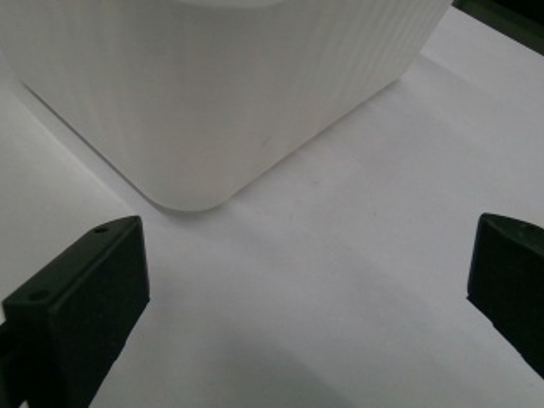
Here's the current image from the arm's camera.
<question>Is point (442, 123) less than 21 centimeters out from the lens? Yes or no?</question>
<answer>no</answer>
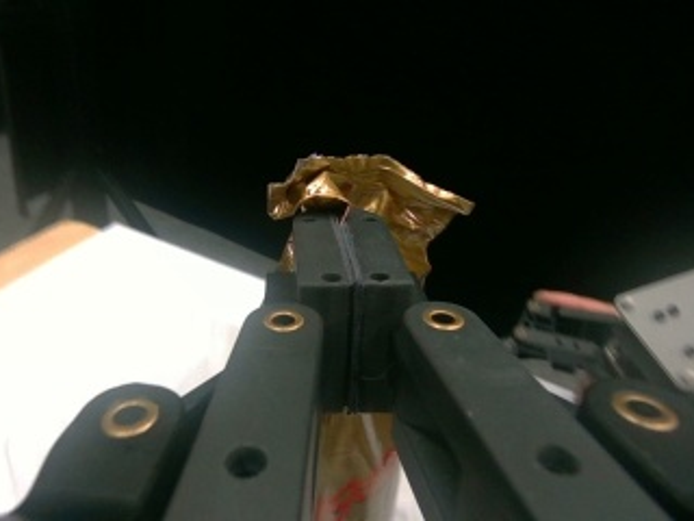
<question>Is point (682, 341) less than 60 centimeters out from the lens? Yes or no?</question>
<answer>yes</answer>
